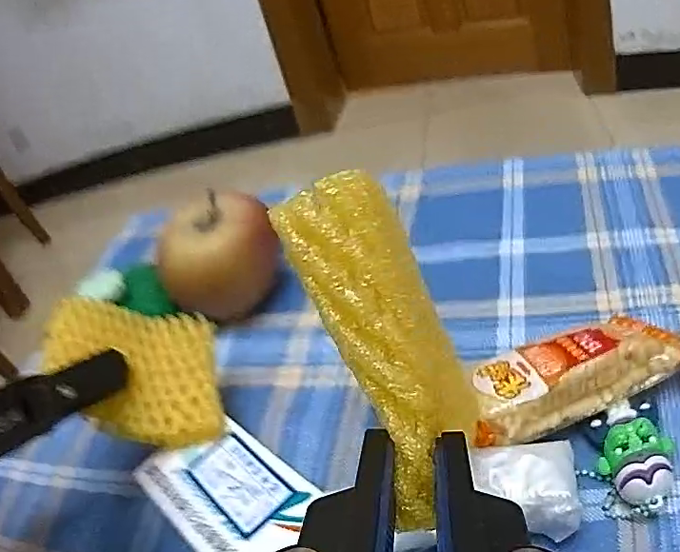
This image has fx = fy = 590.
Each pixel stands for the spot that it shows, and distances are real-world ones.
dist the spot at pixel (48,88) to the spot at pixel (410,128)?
around 1.29 m
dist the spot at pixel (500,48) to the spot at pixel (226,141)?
around 0.95 m
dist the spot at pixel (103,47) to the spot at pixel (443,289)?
around 1.83 m
